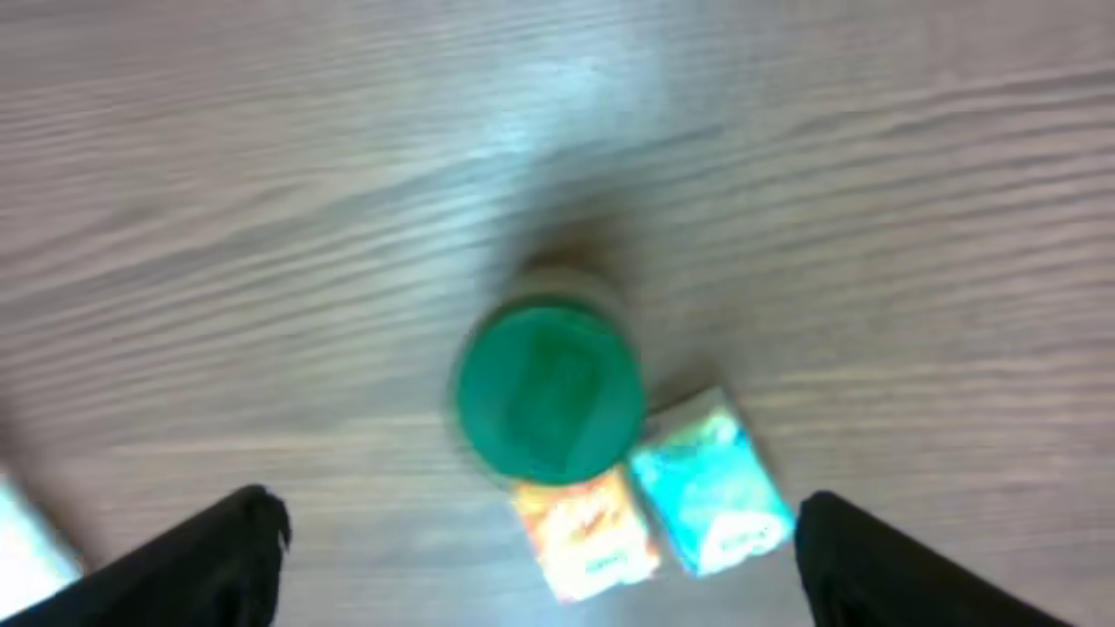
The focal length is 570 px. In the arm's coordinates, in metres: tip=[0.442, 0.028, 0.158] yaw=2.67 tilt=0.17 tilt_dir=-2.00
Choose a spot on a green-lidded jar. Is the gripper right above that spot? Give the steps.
Green-lidded jar: pixel (547, 399)
Going straight down, the gripper lands at: (555, 352)
Gap right in the picture ≈ -0.003 m
Gap up in the picture ≈ -0.016 m
Picture right, in the arm's axes = (cos(yaw), sin(yaw)) = (cos(2.67), sin(2.67)) = (-0.891, 0.454)
Picture up, in the arm's axes = (-sin(yaw), cos(yaw)) = (-0.454, -0.891)
Move = gap right × picture right + gap up × picture up = -0.003 × (-0.891, 0.454) + (-0.016) × (-0.454, -0.891) = (0.010, 0.013) m
Target = tip + move = (0.442, 0.028) + (0.010, 0.013) = (0.452, 0.041) m
Length of the move = √(0.010² + 0.013²) = 0.016 m
Lined up (within 0.02 m)? 0.016 < 0.02, so yes
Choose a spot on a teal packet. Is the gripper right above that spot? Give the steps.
Teal packet: pixel (699, 471)
Going straight down, the gripper lands at: (555, 352)
Gap right in the picture ≈ 0.062 m
Gap up in the picture ≈ -0.072 m
Picture right, in the arm's axes = (cos(yaw), sin(yaw)) = (cos(2.67), sin(2.67)) = (-0.891, 0.454)
Picture up, in the arm's axes = (-sin(yaw), cos(yaw)) = (-0.454, -0.891)
Move = gap right × picture right + gap up × picture up = 0.062 × (-0.891, 0.454) + (-0.072) × (-0.454, -0.891) = (-0.023, 0.092) m
Target = tip + move = (0.442, 0.028) + (-0.023, 0.092) = (0.419, 0.120) m
Length of the move = √((-0.023)² + 0.092²) = 0.095 m
Lined up (within 0.02 m)? 0.095 ≥ 0.02, so no
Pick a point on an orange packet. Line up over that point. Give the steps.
Orange packet: pixel (582, 519)
Going straight down, the gripper lands at: (555, 352)
Gap right in the picture ≈ 0.012 m
Gap up in the picture ≈ -0.097 m
Picture right, in the arm's axes = (cos(yaw), sin(yaw)) = (cos(2.67), sin(2.67)) = (-0.891, 0.454)
Picture up, in the arm's axes = (-sin(yaw), cos(yaw)) = (-0.454, -0.891)
Move = gap right × picture right + gap up × picture up = 0.012 × (-0.891, 0.454) + (-0.097) × (-0.454, -0.891) = (0.033, 0.092) m
Target = tip + move = (0.442, 0.028) + (0.033, 0.092) = (0.475, 0.120) m
Length of the move = √(0.033² + 0.092²) = 0.098 m
Lined up before the move (within 0.02 m)? 0.098 ≥ 0.02, so no
